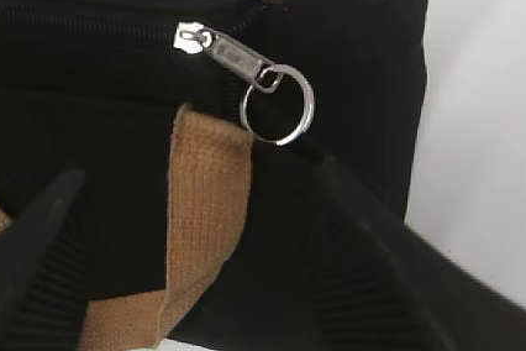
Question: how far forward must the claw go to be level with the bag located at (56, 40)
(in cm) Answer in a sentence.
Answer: The gripper's remaining advance to be level with the bag located at (56, 40) is 6.2 cm.

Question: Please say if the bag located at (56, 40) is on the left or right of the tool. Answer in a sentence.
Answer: The bag located at (56, 40) lies to the gripper's left.

